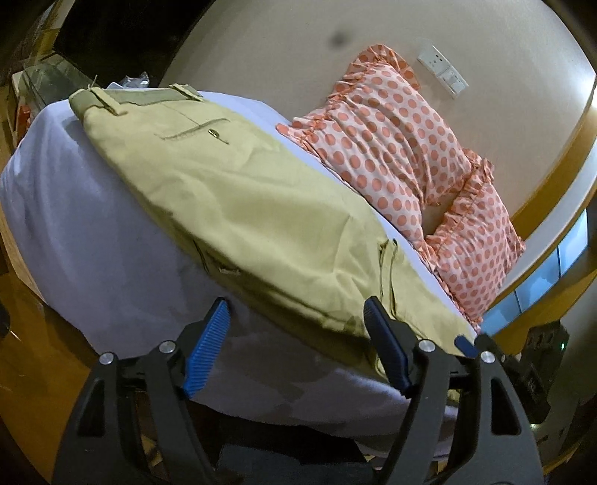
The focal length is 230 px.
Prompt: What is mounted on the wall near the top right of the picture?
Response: A white wall outlet plate

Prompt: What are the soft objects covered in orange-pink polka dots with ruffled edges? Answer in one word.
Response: Pillows

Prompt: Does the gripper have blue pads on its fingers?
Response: Yes, there is blue padding on the inside of the gripper's fingers.

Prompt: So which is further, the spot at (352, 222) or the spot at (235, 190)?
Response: the spot at (352, 222)

